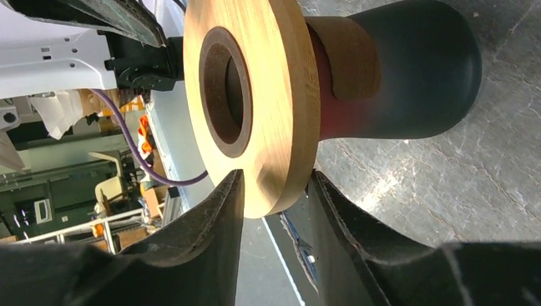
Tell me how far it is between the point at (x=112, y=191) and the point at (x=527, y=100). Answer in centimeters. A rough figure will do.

588

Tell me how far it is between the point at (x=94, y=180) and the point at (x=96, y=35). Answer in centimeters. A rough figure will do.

614

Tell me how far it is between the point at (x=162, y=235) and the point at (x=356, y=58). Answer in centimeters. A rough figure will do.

12

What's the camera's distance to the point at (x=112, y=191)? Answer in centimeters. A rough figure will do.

548

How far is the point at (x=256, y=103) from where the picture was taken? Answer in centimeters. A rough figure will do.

14

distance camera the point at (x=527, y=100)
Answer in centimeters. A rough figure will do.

18

